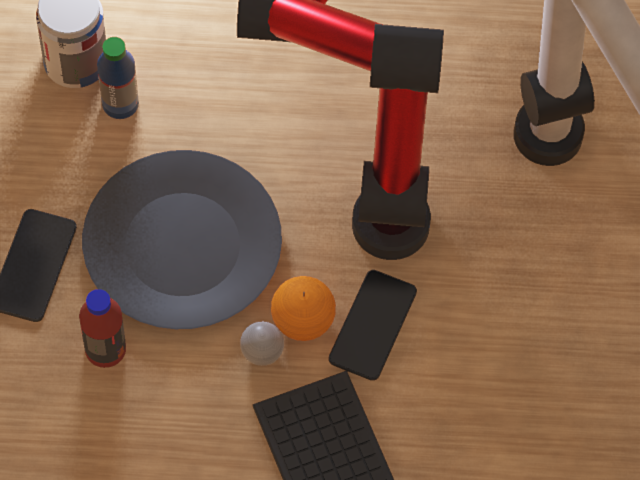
**Question:** How far away does the bottle at pixel <102, 329> sit from the point where this was shot?
**Answer:** 3.04 metres

**Question:** Could you tell me how far apart the phone at pixel <34, 264> and the bottle at pixel <102, 329> really are?
**Answer:** 0.20 metres

**Question:** please estimate depth for the phone at pixel <34, 264>
**Answer:** 3.19 metres

